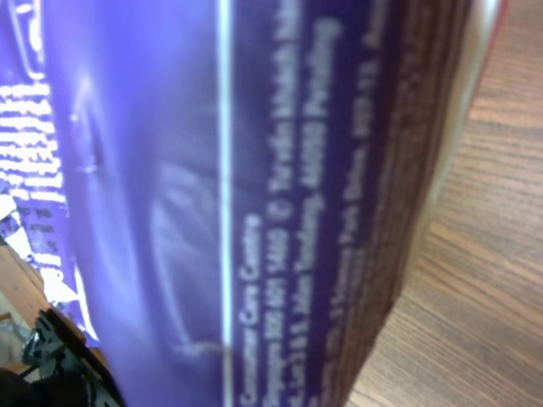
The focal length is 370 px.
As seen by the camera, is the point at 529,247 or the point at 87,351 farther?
the point at 87,351

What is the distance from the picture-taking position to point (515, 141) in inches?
12.41

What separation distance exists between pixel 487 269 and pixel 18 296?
0.706 metres

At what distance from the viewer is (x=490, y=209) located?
318 mm

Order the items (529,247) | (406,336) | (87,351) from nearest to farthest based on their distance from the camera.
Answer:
1. (529,247)
2. (406,336)
3. (87,351)

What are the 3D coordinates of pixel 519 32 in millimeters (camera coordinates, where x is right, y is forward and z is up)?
(205, 321, 143)

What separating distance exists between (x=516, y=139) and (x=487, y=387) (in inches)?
7.93

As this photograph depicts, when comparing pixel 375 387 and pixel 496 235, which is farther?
pixel 375 387

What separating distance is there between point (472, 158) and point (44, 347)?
60.0cm

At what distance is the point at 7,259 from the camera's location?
643mm

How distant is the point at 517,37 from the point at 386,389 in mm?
323

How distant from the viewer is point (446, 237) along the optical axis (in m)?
0.330

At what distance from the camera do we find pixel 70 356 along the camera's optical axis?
0.489 m

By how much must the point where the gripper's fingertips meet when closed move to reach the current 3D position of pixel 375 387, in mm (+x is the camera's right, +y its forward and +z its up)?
(102, 249, -134)

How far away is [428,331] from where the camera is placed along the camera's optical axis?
0.329 metres

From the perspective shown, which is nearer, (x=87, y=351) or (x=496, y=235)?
(x=496, y=235)

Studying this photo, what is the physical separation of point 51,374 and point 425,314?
0.488 metres

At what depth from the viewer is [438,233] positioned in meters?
0.333

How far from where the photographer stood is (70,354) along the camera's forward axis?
1.609ft

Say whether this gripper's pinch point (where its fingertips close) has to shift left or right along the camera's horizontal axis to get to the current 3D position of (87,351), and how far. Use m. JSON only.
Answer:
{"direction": "left", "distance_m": 0.259}

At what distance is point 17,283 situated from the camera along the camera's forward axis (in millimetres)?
622

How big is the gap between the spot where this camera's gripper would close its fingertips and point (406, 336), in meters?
0.286

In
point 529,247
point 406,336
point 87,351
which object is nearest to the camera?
point 529,247

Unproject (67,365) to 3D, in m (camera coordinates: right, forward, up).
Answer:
(-0.285, 0.487, -0.227)

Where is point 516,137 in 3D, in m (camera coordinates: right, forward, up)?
(0.199, 0.315, 0.054)

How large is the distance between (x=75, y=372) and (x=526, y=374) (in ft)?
1.653
